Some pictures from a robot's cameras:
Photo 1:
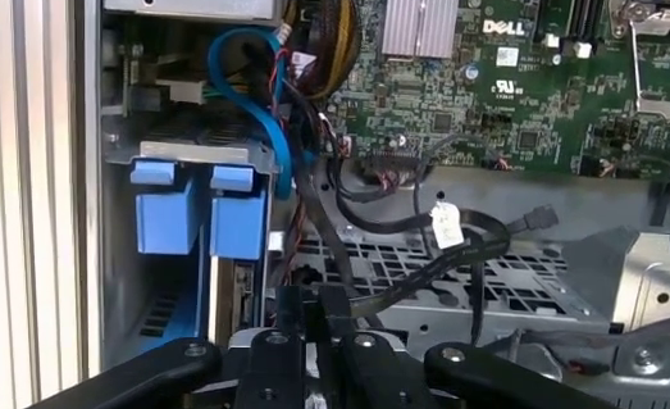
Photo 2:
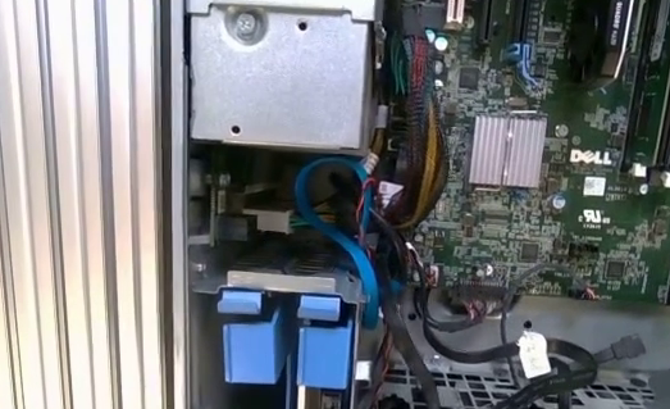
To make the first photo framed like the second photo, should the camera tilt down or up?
Up
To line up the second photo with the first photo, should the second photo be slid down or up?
Up
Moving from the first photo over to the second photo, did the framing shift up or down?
Up
